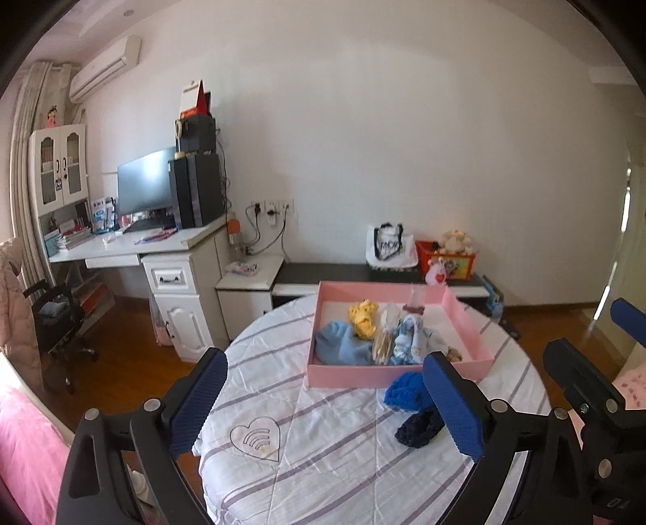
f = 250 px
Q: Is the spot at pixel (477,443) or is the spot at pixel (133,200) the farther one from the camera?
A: spot at pixel (133,200)
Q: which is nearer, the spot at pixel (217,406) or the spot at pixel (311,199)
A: spot at pixel (217,406)
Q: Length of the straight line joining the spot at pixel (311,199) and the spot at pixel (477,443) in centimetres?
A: 141.9
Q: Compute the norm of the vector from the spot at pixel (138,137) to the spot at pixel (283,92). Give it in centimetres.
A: 107.5
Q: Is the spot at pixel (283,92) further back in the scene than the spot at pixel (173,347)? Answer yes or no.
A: no
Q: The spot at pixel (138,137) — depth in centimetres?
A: 116.5
